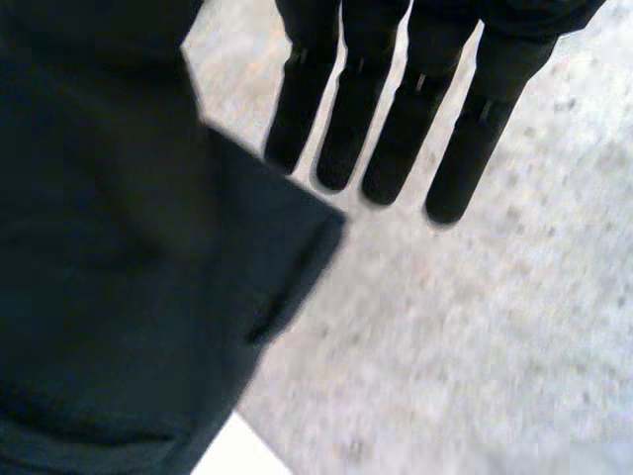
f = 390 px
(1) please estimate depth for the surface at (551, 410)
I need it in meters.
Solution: 0.391 m.
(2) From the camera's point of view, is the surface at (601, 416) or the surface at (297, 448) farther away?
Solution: That would be the surface at (297, 448).
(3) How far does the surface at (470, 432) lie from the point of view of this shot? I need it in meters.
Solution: Roughly 0.407 m.
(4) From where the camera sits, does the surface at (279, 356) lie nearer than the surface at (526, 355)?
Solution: No.
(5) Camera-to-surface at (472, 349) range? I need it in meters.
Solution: Its depth is about 0.434 m.
